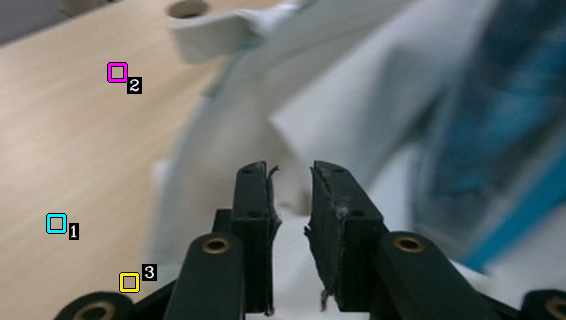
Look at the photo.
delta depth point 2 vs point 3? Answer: 13.3 cm
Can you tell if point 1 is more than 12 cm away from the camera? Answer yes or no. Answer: yes
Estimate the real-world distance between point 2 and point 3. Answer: 21.2 cm
